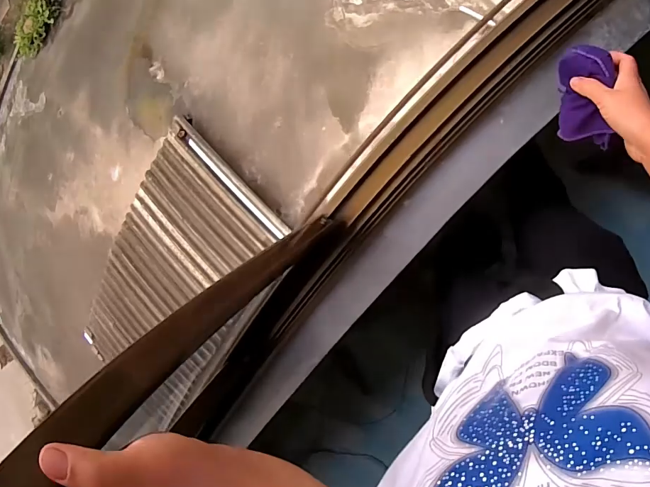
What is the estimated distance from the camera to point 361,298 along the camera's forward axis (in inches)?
26.61

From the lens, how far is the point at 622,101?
335 mm

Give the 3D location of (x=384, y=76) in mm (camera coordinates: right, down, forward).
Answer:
(540, -1771, 4428)

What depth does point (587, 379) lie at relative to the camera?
234 mm

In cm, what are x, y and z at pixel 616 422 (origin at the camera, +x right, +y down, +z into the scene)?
(15.2, 9.9, 18.4)

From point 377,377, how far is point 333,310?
77.6 cm

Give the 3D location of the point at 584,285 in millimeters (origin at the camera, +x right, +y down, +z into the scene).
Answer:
(269, 42, 398)

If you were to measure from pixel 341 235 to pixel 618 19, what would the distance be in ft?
1.695

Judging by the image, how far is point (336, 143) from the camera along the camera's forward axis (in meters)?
4.695

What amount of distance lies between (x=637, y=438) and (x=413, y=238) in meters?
0.479

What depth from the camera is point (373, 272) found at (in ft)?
2.162

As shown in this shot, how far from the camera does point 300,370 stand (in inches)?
29.31

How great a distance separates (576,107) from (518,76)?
0.151 m

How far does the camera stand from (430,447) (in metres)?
0.282

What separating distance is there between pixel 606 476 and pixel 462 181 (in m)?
0.481

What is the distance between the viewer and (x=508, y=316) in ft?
1.326

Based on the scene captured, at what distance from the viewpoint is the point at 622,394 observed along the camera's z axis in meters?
0.198

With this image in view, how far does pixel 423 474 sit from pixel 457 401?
78mm
